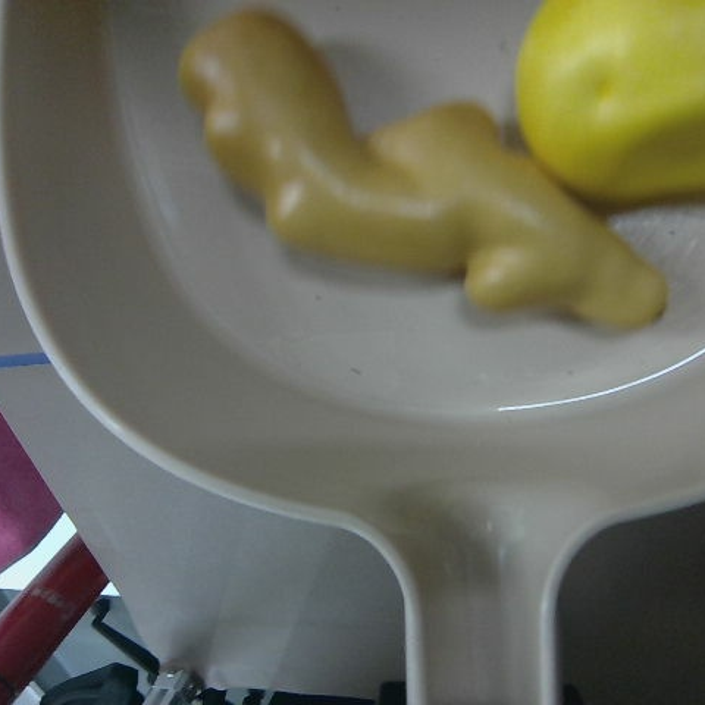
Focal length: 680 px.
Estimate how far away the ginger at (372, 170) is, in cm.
17.6
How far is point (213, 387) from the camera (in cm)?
18.1
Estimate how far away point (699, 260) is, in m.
0.182
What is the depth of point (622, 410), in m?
0.179
